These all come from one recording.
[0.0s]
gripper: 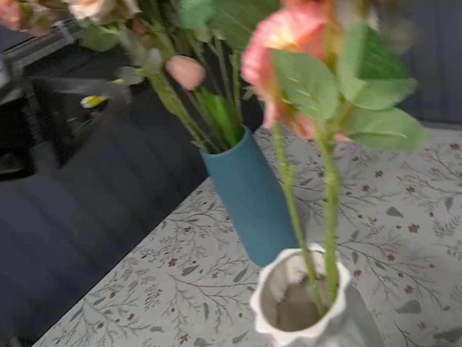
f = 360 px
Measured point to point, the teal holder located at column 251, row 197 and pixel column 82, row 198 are 423 mm apart.
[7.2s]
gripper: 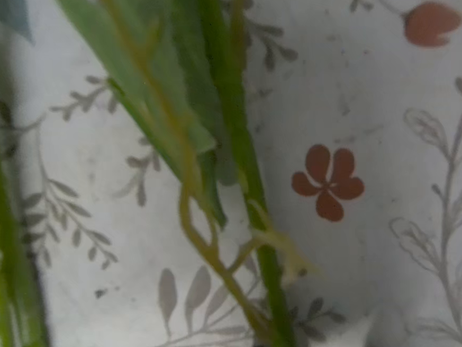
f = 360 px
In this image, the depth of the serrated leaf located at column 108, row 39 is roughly 85 mm.
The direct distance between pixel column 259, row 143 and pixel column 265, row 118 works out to 5 mm.
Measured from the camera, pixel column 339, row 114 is 78 mm away.
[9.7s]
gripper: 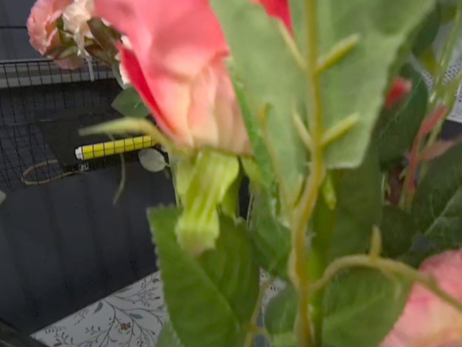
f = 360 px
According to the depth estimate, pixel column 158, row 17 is 86 mm from the camera.
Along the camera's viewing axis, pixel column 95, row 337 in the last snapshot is 634 mm out.
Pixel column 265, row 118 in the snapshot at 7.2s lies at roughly 82 mm from the camera.
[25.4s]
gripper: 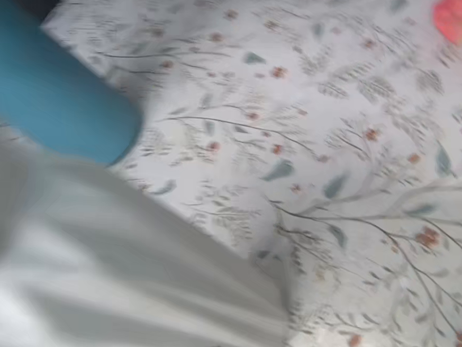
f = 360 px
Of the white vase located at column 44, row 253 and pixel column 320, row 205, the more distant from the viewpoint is pixel column 320, row 205.
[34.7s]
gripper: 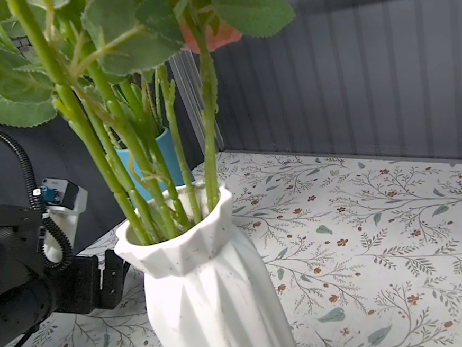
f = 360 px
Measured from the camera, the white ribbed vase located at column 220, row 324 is 215 mm away.
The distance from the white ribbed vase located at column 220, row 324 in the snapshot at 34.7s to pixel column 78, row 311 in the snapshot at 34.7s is 325 mm.
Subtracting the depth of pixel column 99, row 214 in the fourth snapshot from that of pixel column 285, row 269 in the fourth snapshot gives 164 mm.
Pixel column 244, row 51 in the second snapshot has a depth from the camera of 80 mm.
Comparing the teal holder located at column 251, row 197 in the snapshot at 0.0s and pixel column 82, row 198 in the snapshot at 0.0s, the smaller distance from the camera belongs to the teal holder located at column 251, row 197 in the snapshot at 0.0s.
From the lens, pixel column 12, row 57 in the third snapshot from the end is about 572 mm away.
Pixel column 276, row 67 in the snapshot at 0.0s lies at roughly 173 mm from the camera.
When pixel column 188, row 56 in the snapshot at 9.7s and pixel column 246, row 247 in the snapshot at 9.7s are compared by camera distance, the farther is pixel column 246, row 247 in the snapshot at 9.7s.
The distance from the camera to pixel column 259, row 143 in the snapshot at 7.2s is 84 mm.
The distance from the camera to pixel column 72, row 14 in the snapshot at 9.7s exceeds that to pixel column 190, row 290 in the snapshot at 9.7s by 256 mm.
